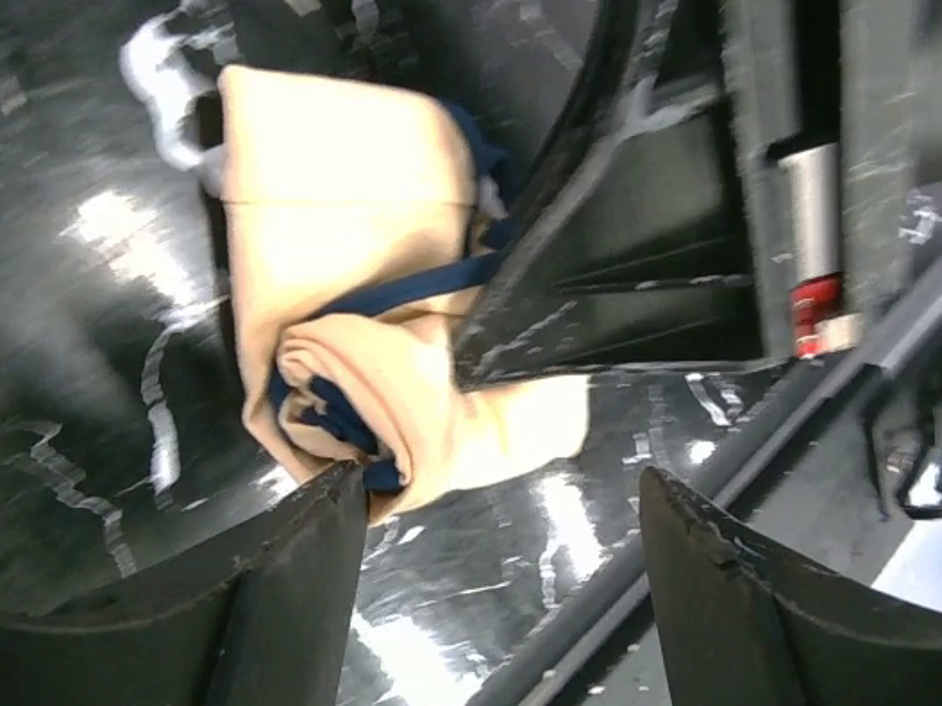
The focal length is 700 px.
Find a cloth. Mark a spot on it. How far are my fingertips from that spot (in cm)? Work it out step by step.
Where the fingertips would meet: at (506, 483), depth ≈ 14.9 cm
Cloth: at (353, 197), depth ≈ 15.3 cm
Forward = object depth - fingertip depth = 15.3 - 14.9 = 0.4 cm
Right of the fingertips ≈ -3.4 cm
Down from the fingertips ≈ -6.2 cm
Distance = √(forward² + right² + down²) = √(0.4² + (-3.4)² + (-6.2)²) = 7.1 cm
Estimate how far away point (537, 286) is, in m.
0.16
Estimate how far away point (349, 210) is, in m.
0.15
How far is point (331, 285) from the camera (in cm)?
15.8
